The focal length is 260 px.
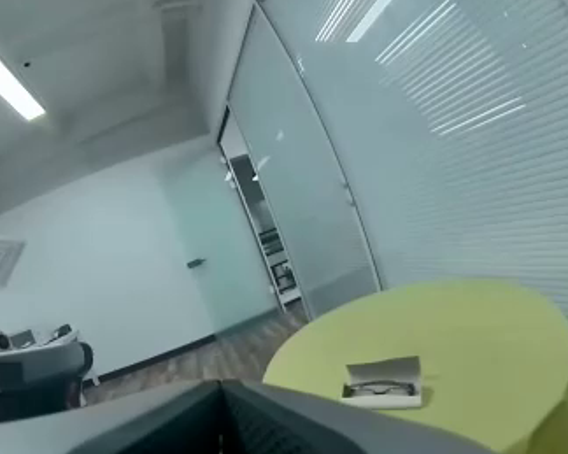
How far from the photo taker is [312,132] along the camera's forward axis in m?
1.459

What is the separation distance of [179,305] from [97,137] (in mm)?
2463

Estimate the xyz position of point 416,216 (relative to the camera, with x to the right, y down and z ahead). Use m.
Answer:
(0.529, -0.046, 1.058)

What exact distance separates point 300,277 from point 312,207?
2.581 ft

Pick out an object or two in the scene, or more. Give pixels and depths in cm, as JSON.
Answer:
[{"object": "case", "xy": [388, 381], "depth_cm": 50.5}]

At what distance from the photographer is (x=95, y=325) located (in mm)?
2506

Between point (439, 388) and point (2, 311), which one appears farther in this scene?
point (2, 311)

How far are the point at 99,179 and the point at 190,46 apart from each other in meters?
1.967

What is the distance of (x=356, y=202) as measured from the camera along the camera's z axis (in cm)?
135.5

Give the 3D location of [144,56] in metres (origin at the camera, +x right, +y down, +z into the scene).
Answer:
(-1.534, -2.084, 2.588)

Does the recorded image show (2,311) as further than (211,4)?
Yes

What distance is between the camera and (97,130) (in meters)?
2.829

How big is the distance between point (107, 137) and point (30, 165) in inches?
45.87

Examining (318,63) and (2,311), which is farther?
(2,311)

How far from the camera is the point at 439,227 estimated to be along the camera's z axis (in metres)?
0.972

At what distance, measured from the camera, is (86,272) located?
256.1cm

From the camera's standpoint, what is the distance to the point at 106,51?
2.179 meters

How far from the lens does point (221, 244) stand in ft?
10.347
